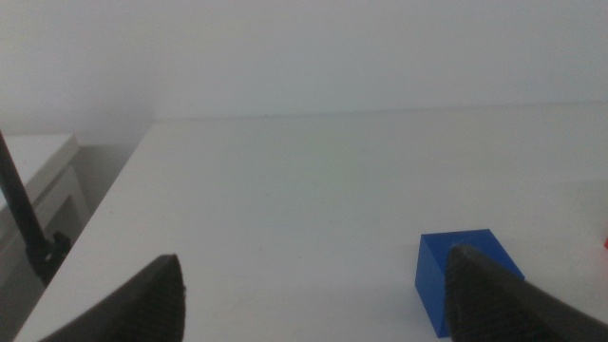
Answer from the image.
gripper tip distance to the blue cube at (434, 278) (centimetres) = 20
